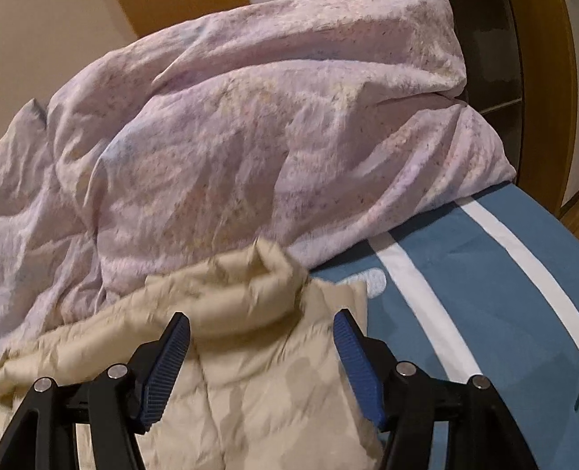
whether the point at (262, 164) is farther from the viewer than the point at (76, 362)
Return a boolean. true
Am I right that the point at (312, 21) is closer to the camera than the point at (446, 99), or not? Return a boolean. true
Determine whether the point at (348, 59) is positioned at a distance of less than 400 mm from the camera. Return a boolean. true
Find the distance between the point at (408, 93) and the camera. 243 mm
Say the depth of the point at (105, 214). 277 mm
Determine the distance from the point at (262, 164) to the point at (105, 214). 203 mm
